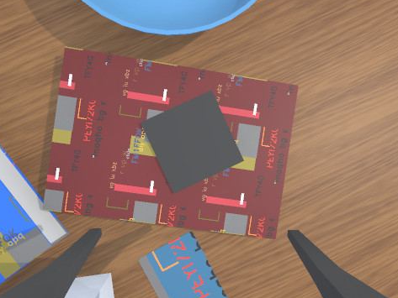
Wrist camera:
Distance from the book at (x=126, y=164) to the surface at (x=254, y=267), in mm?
147
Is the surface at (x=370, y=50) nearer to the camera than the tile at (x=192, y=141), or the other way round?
tile at (x=192, y=141)
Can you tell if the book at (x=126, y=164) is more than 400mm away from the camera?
Nope.
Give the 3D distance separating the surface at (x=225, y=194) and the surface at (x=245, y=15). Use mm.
161
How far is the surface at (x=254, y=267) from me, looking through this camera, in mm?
219
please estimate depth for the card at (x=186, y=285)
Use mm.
213
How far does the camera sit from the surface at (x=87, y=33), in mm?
219
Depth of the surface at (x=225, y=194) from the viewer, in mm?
205
